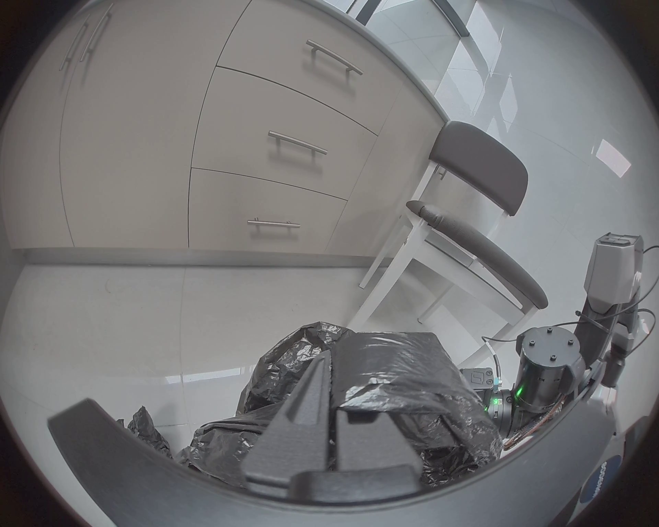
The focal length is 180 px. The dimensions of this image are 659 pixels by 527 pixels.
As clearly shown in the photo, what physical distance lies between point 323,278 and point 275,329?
0.331 metres

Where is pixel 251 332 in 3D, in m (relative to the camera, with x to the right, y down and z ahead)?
(-0.207, 0.183, 0.432)

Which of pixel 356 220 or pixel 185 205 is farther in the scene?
pixel 356 220

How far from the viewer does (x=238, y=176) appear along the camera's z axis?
369 millimetres

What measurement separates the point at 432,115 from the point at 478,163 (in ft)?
0.769

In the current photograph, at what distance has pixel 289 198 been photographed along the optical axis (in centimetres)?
47.1

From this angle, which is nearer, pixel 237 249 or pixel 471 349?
pixel 237 249

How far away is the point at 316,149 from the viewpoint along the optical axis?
15.14 inches

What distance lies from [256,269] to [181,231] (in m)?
0.297

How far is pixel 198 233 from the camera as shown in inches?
15.86

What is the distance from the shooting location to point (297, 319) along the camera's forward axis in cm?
52.6

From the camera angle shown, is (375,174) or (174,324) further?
(375,174)

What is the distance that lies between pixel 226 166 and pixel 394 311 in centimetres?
80.3

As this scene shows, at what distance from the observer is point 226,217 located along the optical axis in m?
0.418

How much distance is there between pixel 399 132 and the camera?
0.466 m

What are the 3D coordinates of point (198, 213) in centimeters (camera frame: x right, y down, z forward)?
(-32.8, -12.4, 37.3)

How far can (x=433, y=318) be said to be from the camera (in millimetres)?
838

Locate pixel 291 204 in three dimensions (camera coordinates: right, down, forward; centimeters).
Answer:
(-10.8, -16.8, 48.6)

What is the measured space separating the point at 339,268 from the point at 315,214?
1.233ft

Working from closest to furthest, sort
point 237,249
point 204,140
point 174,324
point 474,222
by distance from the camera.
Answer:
1. point 204,140
2. point 174,324
3. point 237,249
4. point 474,222

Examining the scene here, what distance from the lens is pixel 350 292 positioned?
0.747 m

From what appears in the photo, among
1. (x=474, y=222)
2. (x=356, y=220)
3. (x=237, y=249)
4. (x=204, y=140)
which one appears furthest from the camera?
(x=474, y=222)

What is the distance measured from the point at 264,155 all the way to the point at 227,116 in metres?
0.122
